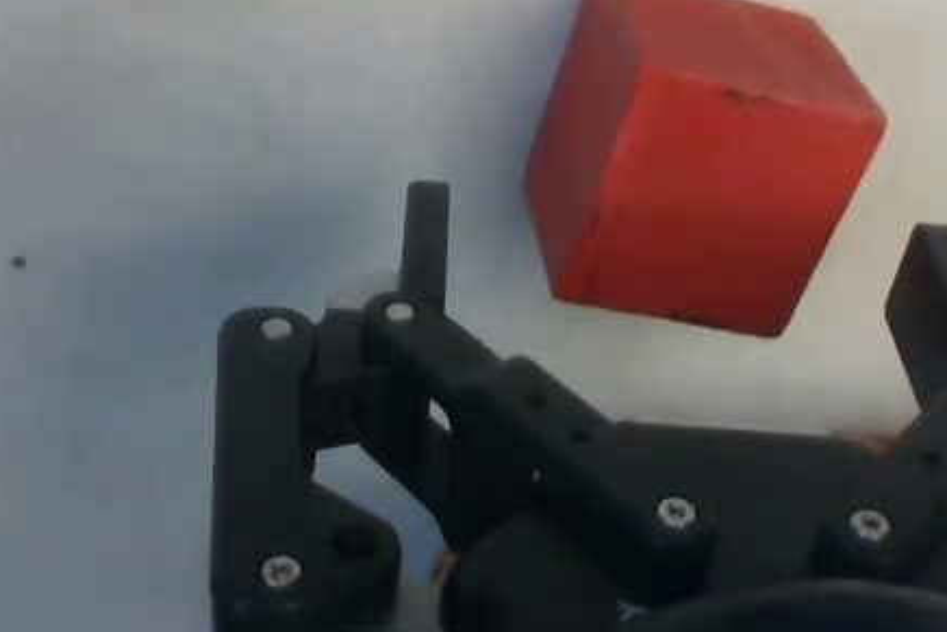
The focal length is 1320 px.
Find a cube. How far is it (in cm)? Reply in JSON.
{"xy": [704, 148], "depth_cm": 23.1}
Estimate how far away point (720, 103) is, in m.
0.226
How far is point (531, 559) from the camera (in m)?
0.140
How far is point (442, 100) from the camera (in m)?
0.274
